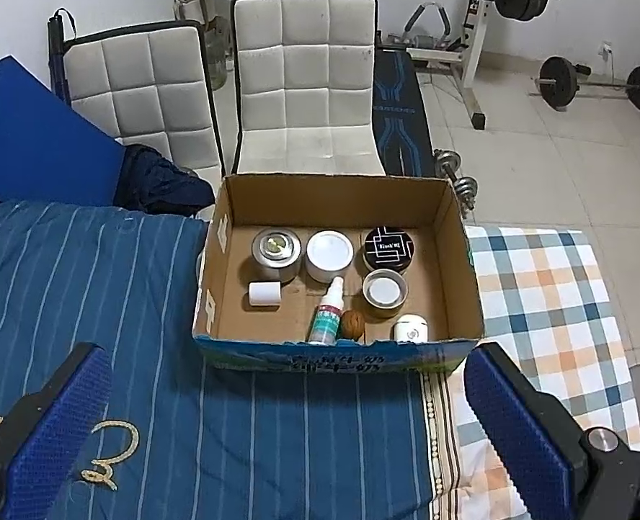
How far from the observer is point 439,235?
2.177ft

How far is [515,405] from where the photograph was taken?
9.2 centimetres

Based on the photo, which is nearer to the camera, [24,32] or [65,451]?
[65,451]

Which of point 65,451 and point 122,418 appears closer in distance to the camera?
point 65,451

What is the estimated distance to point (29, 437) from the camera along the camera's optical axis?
0.234ft

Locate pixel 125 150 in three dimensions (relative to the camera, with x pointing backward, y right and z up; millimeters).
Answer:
(-1044, -502, 279)

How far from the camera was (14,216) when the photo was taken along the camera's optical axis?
2.057 ft

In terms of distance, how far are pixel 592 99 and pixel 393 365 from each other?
8.470ft

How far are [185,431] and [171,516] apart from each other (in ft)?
0.374

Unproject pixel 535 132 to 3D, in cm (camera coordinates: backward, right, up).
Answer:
(-199.4, 110.4, 61.4)

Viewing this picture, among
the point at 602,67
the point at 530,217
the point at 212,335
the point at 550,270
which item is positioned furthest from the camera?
the point at 602,67

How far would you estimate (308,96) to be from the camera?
1206 mm

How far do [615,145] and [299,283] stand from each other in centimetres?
226.9

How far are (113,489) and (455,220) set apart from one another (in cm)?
57.3

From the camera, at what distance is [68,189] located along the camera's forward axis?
85.3cm

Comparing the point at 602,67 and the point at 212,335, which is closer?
the point at 212,335

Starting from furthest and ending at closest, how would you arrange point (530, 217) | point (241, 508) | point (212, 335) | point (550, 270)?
point (530, 217)
point (550, 270)
point (212, 335)
point (241, 508)

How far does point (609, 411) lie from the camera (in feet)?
1.749

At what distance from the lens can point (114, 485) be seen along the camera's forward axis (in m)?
0.458

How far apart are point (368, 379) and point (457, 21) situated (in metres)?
2.117

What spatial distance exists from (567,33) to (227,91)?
199.1 cm

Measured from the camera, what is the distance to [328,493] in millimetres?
480

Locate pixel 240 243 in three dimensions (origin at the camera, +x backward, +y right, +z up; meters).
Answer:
(-0.666, -0.121, 0.025)
